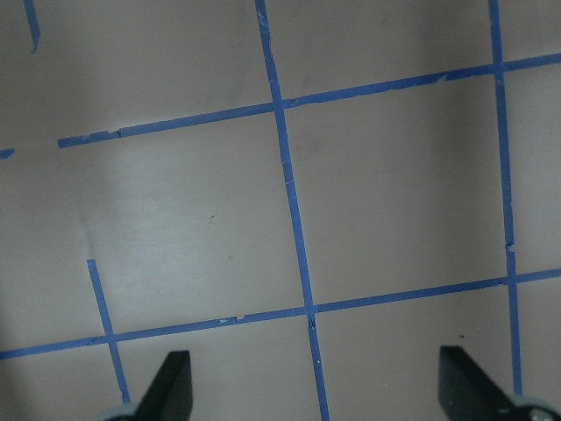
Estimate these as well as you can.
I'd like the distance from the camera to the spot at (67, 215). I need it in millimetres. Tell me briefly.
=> The camera sees the spot at (67, 215) at a depth of 472 millimetres.
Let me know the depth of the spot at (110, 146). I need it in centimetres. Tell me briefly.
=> The spot at (110, 146) appears at a camera distance of 45.6 centimetres.
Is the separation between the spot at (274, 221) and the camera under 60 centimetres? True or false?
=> True.
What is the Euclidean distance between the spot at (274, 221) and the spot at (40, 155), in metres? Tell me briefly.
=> From the spot at (274, 221) to the spot at (40, 155) it is 0.275 metres.
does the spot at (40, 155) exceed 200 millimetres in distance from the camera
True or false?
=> True.
